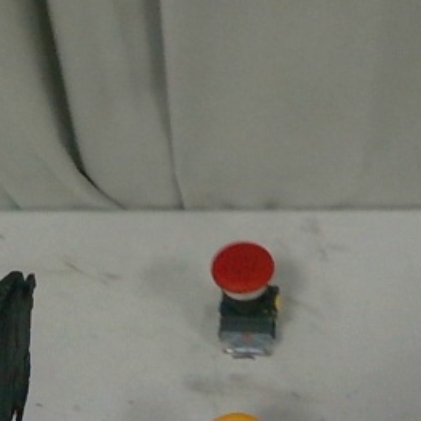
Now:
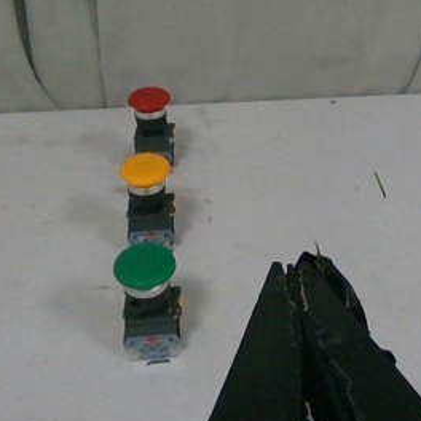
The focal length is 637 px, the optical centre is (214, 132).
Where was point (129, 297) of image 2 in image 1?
out of view
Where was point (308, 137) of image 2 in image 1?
out of view
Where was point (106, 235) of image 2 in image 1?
out of view
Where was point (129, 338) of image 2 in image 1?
out of view
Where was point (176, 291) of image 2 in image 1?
out of view
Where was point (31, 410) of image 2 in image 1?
out of view
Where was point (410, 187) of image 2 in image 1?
out of view
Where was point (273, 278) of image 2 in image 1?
on the gripper
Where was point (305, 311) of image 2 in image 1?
on the gripper
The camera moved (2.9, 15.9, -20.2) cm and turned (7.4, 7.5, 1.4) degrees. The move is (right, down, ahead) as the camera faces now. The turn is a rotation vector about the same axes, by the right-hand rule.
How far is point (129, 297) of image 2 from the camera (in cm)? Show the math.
Same point in image 1: out of view, so can't triangulate
Estimated depth ≈ 39.5 cm
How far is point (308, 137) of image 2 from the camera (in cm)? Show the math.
Same point in image 1: out of view, so can't triangulate
Estimated depth ≈ 64.3 cm
